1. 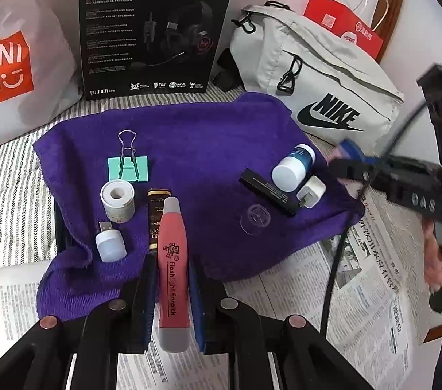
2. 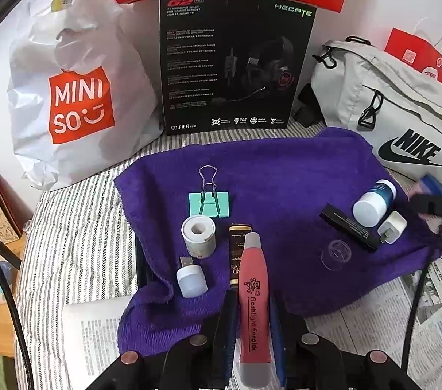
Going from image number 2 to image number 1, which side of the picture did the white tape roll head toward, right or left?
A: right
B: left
B
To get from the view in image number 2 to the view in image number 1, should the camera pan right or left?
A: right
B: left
A
